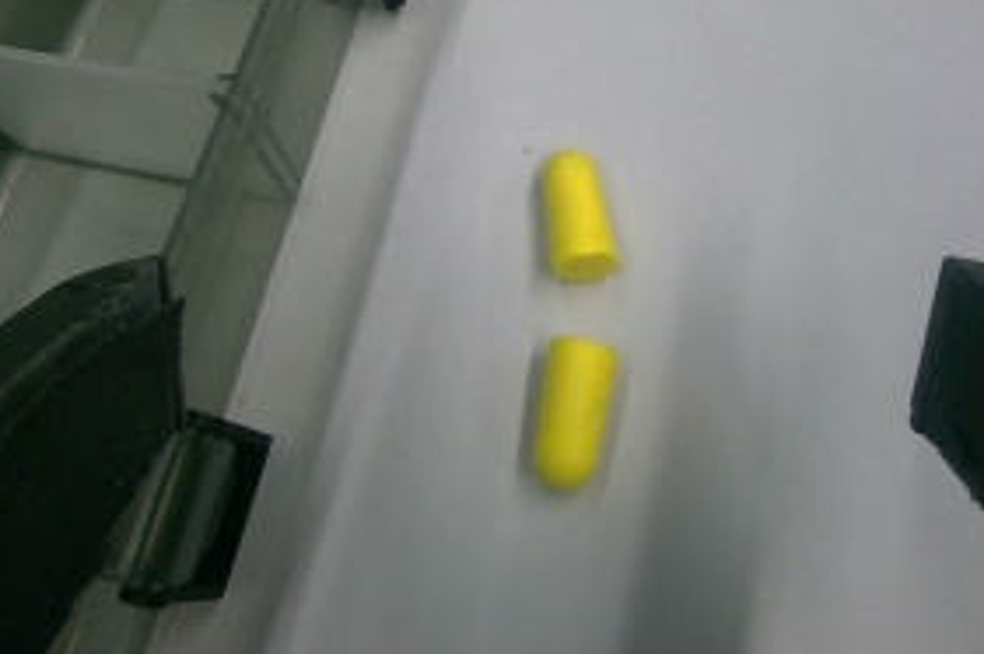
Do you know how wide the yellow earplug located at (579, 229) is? Looks like 1 centimetre.
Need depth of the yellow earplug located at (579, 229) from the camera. It's 14 centimetres away.
